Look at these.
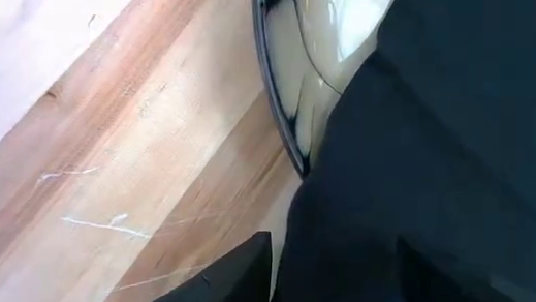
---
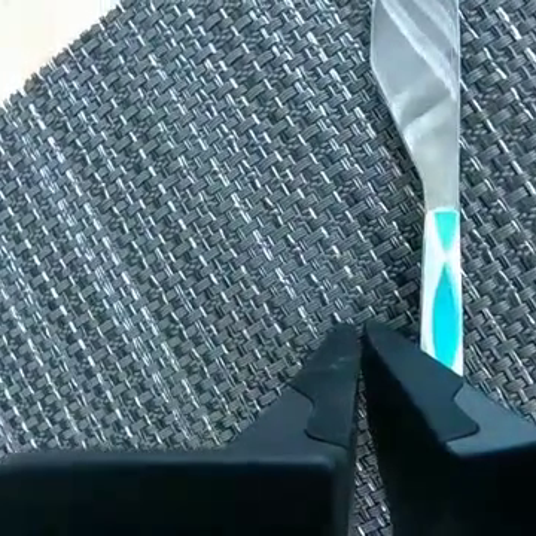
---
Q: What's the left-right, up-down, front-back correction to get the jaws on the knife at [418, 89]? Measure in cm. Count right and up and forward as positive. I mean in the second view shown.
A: 0.9, 5.5, 1.4
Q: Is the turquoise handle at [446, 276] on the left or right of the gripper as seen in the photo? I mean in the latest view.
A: right
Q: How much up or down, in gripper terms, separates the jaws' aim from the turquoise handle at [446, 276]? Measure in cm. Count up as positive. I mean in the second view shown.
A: 1.8
